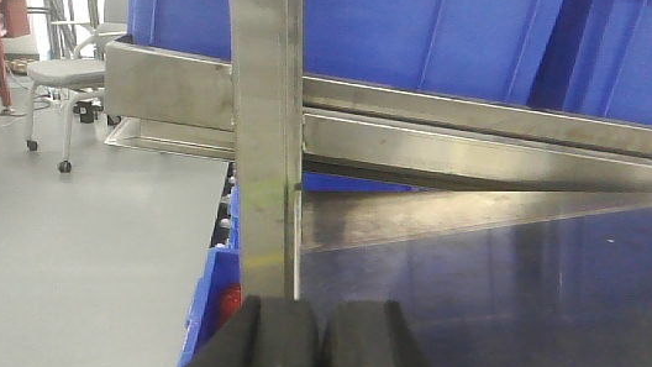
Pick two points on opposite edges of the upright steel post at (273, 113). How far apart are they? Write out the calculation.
Actual span ≈ 6.2 cm
Edges: (234, 113), (301, 113)
Span in the image = 301 - 234 = 67 px
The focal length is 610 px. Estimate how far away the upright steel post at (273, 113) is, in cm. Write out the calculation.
Depth = focal length * actual span / span in the image = 610 * 6.2 / 67 = 56.4 cm
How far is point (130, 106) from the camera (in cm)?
60.9
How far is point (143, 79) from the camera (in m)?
0.597
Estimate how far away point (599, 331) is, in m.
0.365
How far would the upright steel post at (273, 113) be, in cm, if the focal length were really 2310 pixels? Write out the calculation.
Depth = focal length * actual span / span in the image = 2310 * 6.2 / 67 = 213.8 cm
